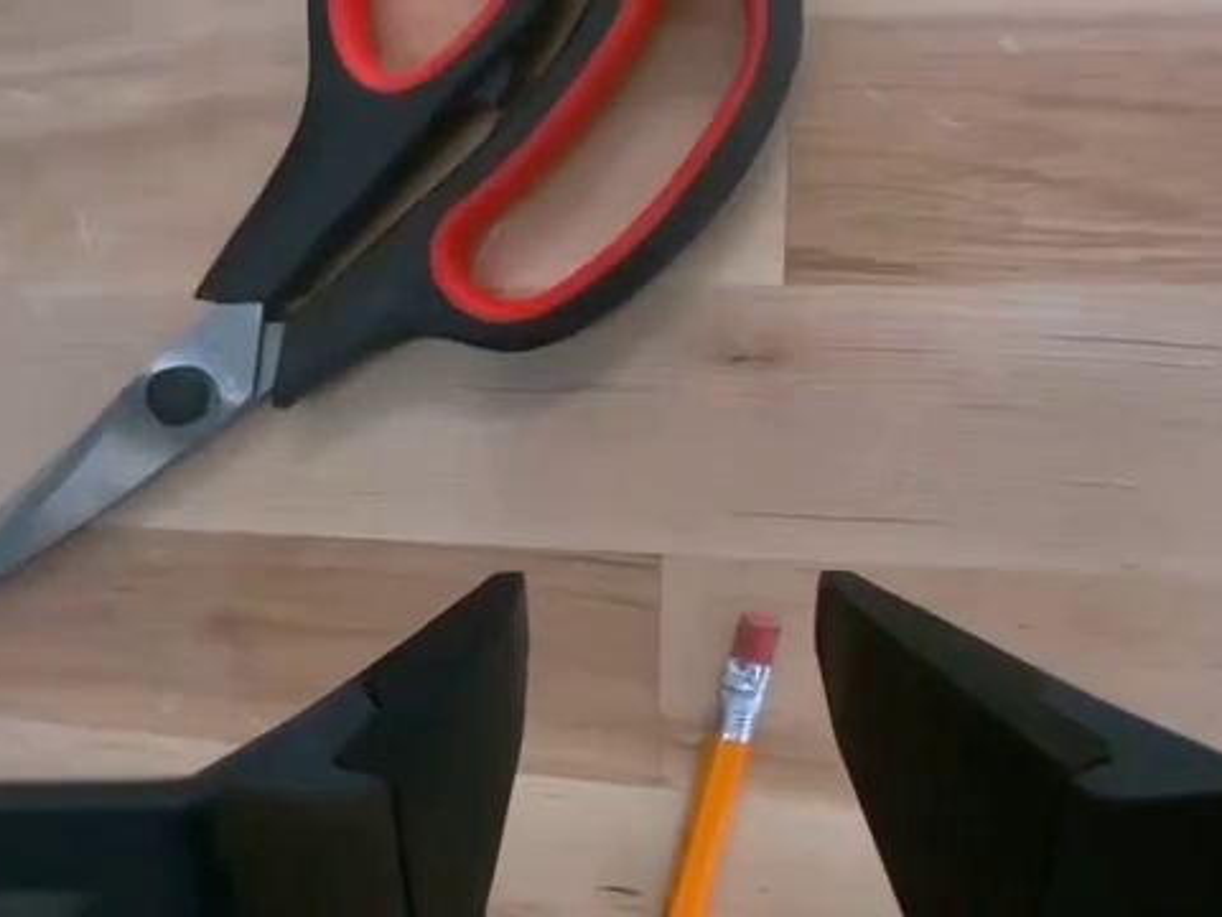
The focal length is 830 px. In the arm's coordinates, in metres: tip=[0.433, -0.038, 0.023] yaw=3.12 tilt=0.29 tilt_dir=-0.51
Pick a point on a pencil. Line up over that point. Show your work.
Pencil: at (726, 762)
Going straight down, the gripper lands at: (712, 540)
Error right in the picture ≈ 0.004 m
Error up in the picture ≈ -0.038 m
Picture right, in the arm's axes = (cos(yaw), sin(yaw)) = (cos(3.12), sin(3.12)) = (-1.000, 0.022)
Picture up, in the arm's axes = (-sin(yaw), cos(yaw)) = (-0.022, -1.000)
Move = error right × picture right + error up × picture up = 0.004 × (-1.000, 0.022) + (-0.038) × (-0.022, -1.000) = (-0.003, 0.038) m
Target = tip + move = (0.433, -0.038) + (-0.003, 0.038) = (0.430, 0.000) m
Length of the move = √((-0.003)² + 0.038²) = 0.038 m
Lined up to begin with (within 0.02 m)? 0.038 ≥ 0.02, so no
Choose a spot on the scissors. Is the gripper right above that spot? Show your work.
Scissors: at (439, 217)
Going straight down, the gripper lands at: (712, 540)
Error right in the picture ≈ -0.041 m
Error up in the picture ≈ 0.050 m
Picture right, in the arm's axes = (cos(yaw), sin(yaw)) = (cos(3.12), sin(3.12)) = (-1.000, 0.022)
Picture up, in the arm's axes = (-sin(yaw), cos(yaw)) = (-0.022, -1.000)
Move = error right × picture right + error up × picture up = -0.041 × (-1.000, 0.022) + 0.050 × (-0.022, -1.000) = (0.040, -0.051) m
Target = tip + move = (0.433, -0.038) + (0.040, -0.051) = (0.473, -0.089) m
Length of the move = √(0.040² + (-0.051)²) = 0.065 m
Lined up (within 0.02 m)? 0.065 ≥ 0.02, so no
